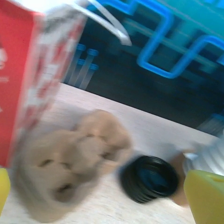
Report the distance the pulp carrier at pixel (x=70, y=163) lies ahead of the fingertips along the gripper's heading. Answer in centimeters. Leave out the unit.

15.3

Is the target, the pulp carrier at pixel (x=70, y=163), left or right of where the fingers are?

left

